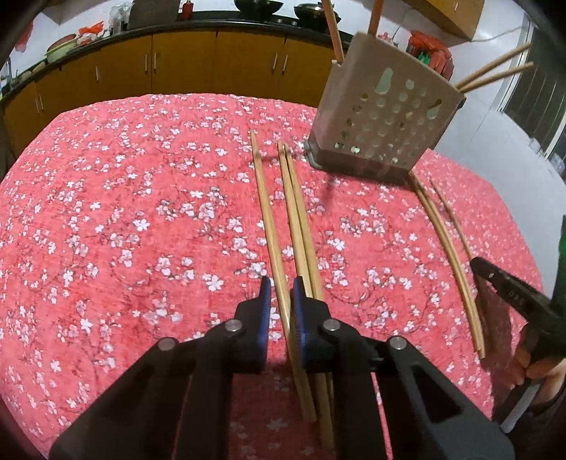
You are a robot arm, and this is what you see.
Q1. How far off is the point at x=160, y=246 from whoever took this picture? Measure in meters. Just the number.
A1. 0.130

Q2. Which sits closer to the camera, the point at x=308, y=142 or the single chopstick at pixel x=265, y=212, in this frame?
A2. single chopstick at pixel x=265, y=212

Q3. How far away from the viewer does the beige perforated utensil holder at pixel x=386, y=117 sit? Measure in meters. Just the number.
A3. 0.167

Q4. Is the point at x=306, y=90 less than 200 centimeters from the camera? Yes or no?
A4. Yes

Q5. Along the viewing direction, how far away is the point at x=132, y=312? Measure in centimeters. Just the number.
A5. 10.0

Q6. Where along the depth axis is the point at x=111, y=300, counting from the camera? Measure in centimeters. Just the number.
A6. 9.9

